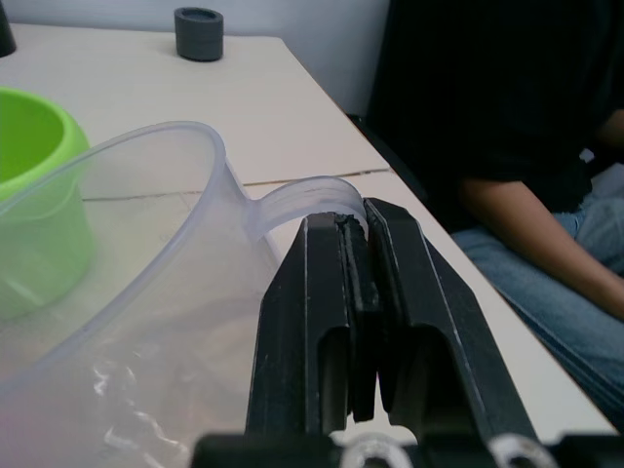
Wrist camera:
In this picture, how far from the camera is the spot at <314, 265>?
About 2.6 inches from the camera.
Between the spot at <48, 161> and the spot at <591, 325>, how much farther out is the latter?
The gap is 13.9 inches.
In this photo, does the spot at <211, 35> lie less than 9.7 inches from the point the shot was taken from?
No.
How far away from the viewer does the spot at <460, 302> sit?
The camera is 2.4 inches from the spot at <460, 302>.
How do the spot at <383, 233> and the spot at <514, 289> compare, which is closer to the camera?
Should be the spot at <383, 233>.
